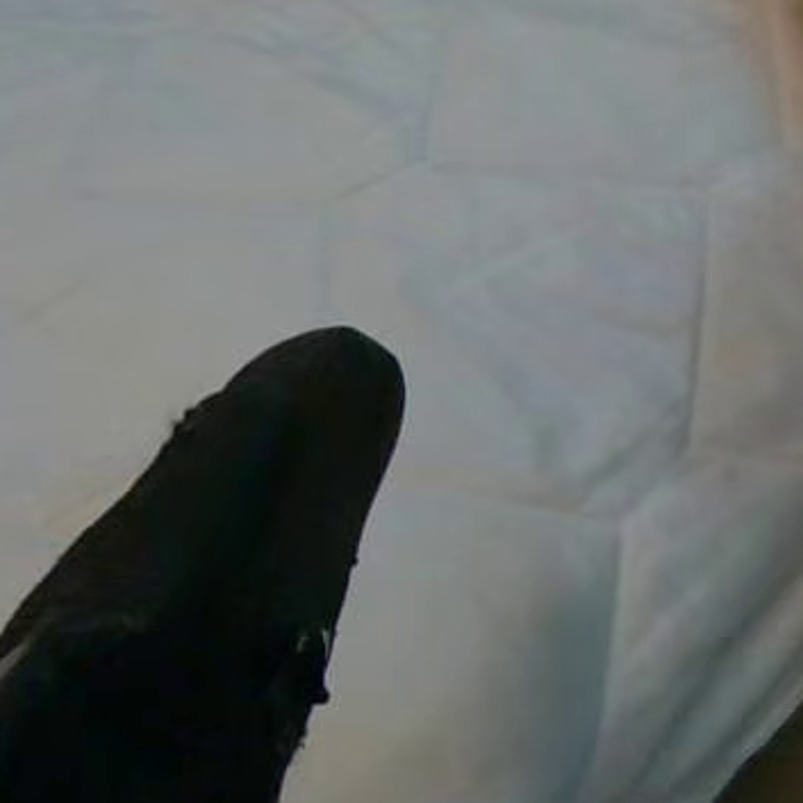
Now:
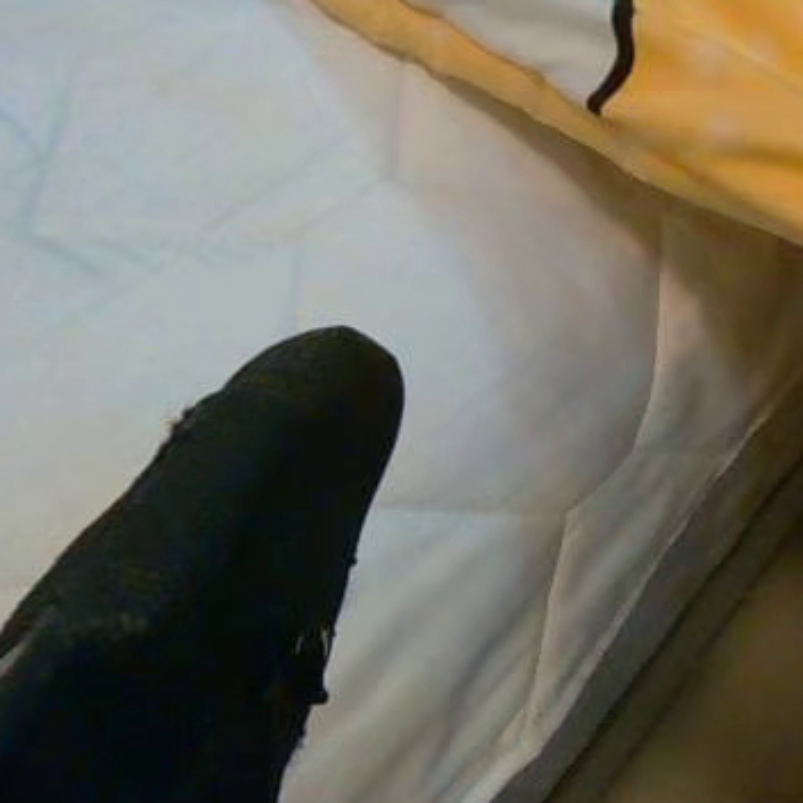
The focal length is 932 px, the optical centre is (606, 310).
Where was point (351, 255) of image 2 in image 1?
hidden
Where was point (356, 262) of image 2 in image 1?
hidden
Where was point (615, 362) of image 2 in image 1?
[557, 723]
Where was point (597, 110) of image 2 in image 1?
moved
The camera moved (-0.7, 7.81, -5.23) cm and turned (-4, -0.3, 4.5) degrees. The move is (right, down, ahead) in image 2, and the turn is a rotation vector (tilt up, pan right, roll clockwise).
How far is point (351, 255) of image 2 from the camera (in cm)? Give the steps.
In image 1: hidden, so can't triangulate
Depth ≈ 29.7 cm
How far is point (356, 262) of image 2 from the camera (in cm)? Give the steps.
In image 1: hidden, so can't triangulate
Depth ≈ 29.6 cm
